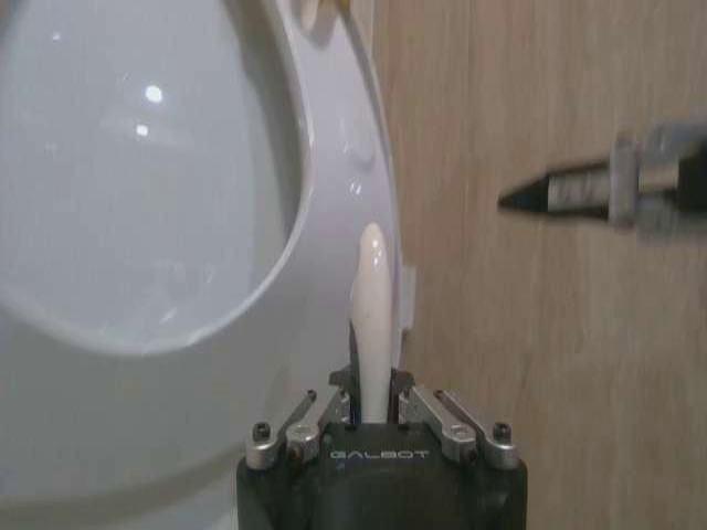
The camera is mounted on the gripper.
I'd like the distance from the camera to the spot at (x=83, y=483).
Options: 0.199 m | 0.130 m
=> 0.199 m
Which has the larger distance to the camera, the spot at (x=640, y=496) or the spot at (x=266, y=327)?
Options: the spot at (x=266, y=327) | the spot at (x=640, y=496)
=> the spot at (x=640, y=496)
Please report the distance between the lens and the spot at (x=598, y=349).
Options: 0.446 m | 0.114 m | 0.226 m | 0.882 m
=> 0.446 m
Distance of the spot at (x=361, y=45) from the lens?
Options: 1.026 m | 0.352 m | 1.749 m | 0.601 m
=> 0.352 m
Tell me the distance from the camera to the spot at (x=293, y=277).
Options: 0.255 m | 0.503 m
=> 0.255 m
distance the spot at (x=167, y=314) and the spot at (x=598, y=349)
Options: 0.096 m | 0.281 m | 0.480 m | 0.165 m
=> 0.480 m
I want to know how far the spot at (x=167, y=314) is from the camera.
Options: 0.508 m | 0.267 m | 0.967 m
=> 0.267 m
